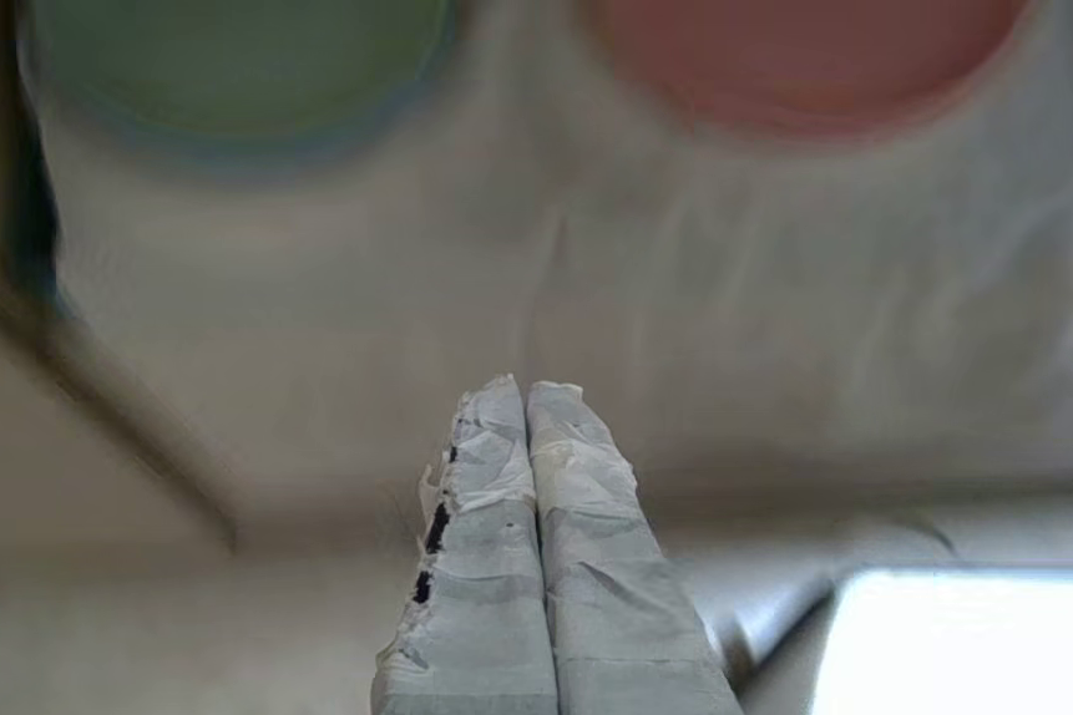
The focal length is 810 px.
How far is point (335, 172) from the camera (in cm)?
36.8
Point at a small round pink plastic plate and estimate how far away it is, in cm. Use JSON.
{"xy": [811, 70], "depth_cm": 38.2}
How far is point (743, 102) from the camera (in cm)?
37.8
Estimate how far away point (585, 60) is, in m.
0.393
